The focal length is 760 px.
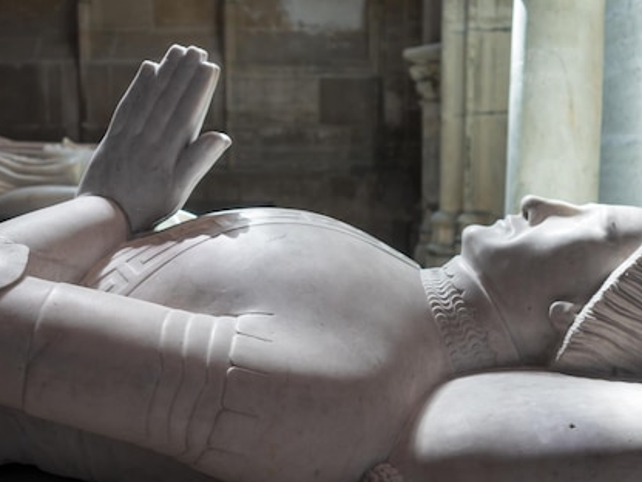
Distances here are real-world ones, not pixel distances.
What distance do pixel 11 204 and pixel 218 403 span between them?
3.30 metres

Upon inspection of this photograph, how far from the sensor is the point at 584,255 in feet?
5.33

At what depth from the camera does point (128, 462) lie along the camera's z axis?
164 cm

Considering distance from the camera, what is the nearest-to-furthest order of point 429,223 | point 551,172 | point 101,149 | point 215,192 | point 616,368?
point 616,368 < point 101,149 < point 551,172 < point 429,223 < point 215,192

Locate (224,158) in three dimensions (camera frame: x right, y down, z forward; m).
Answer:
(-0.97, -0.84, 7.70)

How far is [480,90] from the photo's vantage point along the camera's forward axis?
5.09 metres

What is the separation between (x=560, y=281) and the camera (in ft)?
5.36

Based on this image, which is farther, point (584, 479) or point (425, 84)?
point (425, 84)

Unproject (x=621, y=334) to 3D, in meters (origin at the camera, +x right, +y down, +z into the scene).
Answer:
(0.64, 0.20, 1.60)

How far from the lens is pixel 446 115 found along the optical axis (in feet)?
17.4

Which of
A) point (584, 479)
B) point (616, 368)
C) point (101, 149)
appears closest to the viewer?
point (584, 479)

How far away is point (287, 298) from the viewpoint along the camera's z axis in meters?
1.54

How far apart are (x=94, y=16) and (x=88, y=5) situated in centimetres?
13

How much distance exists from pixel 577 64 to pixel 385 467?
2506 mm

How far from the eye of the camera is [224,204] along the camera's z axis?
600cm

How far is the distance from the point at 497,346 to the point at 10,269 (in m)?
1.04

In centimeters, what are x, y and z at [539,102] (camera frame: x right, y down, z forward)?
(101, -64, 347)

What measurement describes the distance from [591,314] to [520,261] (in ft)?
0.62

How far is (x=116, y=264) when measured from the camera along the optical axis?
1753mm

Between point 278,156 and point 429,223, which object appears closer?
point 429,223

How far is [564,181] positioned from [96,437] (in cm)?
247

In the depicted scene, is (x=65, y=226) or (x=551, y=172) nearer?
(x=65, y=226)

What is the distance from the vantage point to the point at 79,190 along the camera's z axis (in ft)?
6.38
